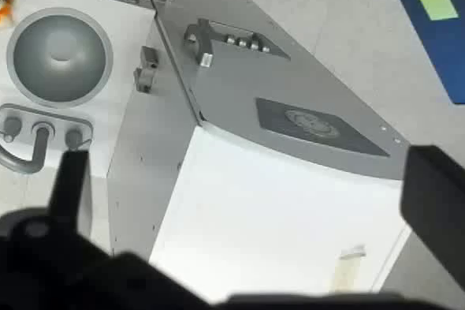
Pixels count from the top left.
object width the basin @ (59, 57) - 15.4 centimetres
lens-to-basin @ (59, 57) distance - 91.4 centimetres
